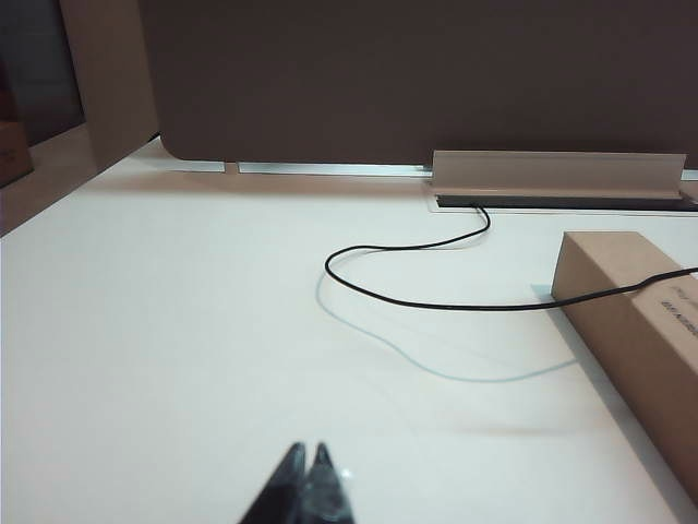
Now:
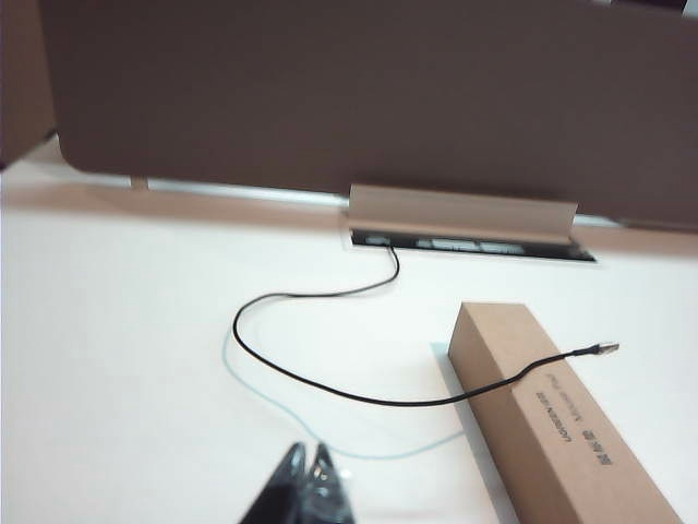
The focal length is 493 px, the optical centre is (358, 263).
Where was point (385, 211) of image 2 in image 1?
[470, 175]
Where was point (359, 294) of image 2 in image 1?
[448, 245]
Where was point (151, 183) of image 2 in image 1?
[242, 167]
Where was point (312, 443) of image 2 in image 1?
[412, 367]
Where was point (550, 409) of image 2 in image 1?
[679, 315]
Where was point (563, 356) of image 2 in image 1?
[688, 271]
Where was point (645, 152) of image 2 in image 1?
out of view
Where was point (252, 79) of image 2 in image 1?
[332, 52]
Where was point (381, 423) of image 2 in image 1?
[483, 351]
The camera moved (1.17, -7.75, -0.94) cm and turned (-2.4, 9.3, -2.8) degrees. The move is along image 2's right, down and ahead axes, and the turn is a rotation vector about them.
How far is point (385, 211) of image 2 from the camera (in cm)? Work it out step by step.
In image 1: (470, 175)
Lens distortion: small
Without the rotation = (470, 175) rotated by (2.4, -9.3, 2.8) degrees = (393, 159)
Disparity in y = 159 - 211 = -52 px
Pixels from centre = 159 - 263 = -104 px
Depth = (focal length * move down - pixels from centre * move ahead) / disparity = (493 * (-7.75) - (-104) * (-0.94)) / (-52) = (-3820.75 - 97.76) / (-52) = -3918.51 / (-52) = 75.4 cm
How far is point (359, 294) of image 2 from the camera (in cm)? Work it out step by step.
In image 1: (448, 245)
Lens distortion: small
Without the rotation = (448, 245) rotated by (2.4, -9.3, 2.8) degrees = (368, 227)
Disparity in y = 227 - 294 = -67 px
Pixels from centre = 227 - 263 = -36 px
Depth = (focal length * move down - pixels from centre * move ahead) / disparity = (493 * (-7.75) - (-36) * (-0.94)) / (-67) = (-3820.75 - 33.84) / (-67) = -3854.59 / (-67) = 57.5 cm
